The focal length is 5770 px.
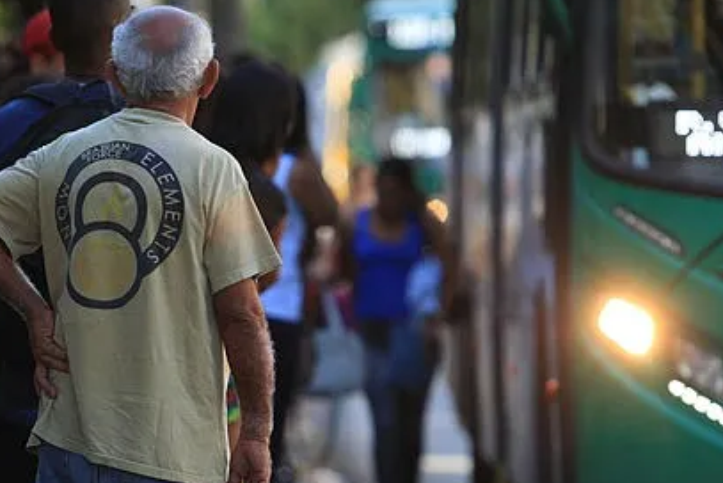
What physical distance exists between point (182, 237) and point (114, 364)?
0.30 m

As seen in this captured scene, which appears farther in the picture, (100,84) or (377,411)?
(377,411)

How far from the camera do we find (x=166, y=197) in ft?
37.6

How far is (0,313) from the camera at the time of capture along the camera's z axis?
44.6ft

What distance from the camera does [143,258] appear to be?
11.5 meters

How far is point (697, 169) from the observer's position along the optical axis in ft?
58.7

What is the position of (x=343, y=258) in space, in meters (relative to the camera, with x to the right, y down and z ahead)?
(-0.08, 0.08, 26.39)

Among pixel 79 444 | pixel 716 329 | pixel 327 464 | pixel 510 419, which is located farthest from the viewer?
pixel 327 464

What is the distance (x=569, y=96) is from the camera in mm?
18637

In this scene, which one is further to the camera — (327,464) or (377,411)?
(327,464)

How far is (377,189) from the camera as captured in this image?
2605cm

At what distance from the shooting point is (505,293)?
2251 centimetres

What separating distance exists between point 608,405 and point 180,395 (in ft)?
21.4

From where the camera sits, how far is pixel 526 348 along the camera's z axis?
68.1 ft

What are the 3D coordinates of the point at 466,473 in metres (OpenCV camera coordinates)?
(0.62, 1.36, 33.87)

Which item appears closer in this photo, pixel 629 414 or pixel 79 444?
pixel 79 444

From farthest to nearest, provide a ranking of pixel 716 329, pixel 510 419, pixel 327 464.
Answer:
pixel 327 464 > pixel 510 419 > pixel 716 329

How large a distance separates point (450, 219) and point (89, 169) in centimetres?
1881

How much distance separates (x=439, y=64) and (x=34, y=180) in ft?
196

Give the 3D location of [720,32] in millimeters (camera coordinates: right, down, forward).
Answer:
(1131, -658, 18166)

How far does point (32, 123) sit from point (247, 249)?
2198 millimetres

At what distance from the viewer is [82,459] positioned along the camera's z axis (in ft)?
38.2

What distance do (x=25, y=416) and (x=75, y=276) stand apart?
1902mm
